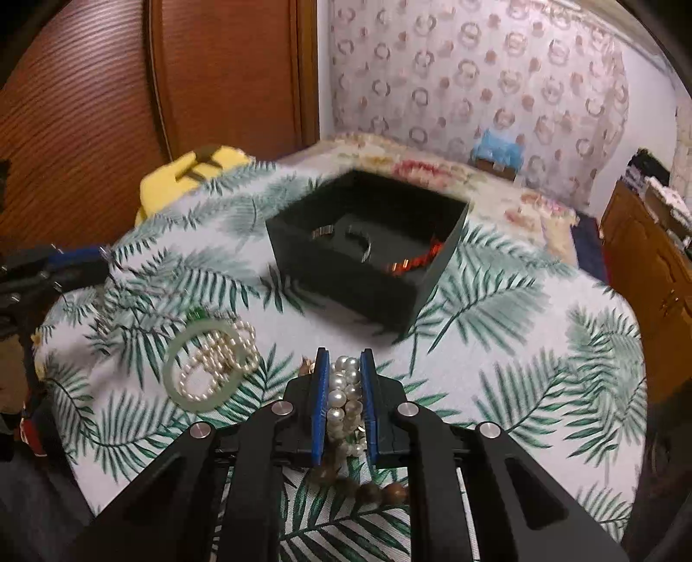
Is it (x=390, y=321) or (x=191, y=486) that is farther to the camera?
(x=390, y=321)

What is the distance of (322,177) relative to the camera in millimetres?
367

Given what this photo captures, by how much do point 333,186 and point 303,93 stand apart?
4.110 feet

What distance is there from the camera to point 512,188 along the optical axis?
1015mm

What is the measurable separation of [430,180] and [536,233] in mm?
489

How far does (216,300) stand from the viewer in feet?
0.71

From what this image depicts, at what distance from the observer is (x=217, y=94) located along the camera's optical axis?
71.2 cm

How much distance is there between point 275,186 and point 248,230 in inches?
4.35

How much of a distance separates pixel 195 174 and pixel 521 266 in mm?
759

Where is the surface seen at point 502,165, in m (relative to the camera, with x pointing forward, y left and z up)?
(1.440, -1.082, 0.866)

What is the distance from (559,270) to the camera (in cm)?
23.3

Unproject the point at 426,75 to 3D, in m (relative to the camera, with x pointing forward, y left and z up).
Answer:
(1.387, -0.594, 1.563)

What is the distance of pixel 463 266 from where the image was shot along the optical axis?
0.24 metres

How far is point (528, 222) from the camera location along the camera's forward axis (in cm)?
83.2

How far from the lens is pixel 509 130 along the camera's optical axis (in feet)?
4.50

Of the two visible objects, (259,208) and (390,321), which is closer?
(390,321)

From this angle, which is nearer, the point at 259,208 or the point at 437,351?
the point at 437,351

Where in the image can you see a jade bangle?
(173, 381)

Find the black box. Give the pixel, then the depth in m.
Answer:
(346,277), 0.182 m
